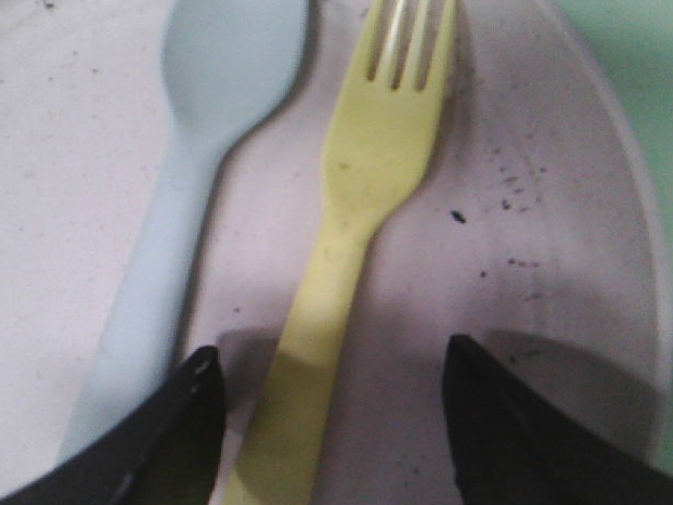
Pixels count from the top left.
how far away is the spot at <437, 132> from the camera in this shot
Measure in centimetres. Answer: 12.6 cm
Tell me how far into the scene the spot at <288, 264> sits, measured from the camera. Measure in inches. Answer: 5.1 in
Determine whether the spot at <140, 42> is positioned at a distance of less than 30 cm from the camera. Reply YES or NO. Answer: YES
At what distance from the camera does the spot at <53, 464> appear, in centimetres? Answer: 13.4 cm
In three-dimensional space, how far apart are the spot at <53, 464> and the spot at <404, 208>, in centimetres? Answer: 10.7 cm
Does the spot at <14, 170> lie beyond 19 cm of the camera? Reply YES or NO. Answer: NO
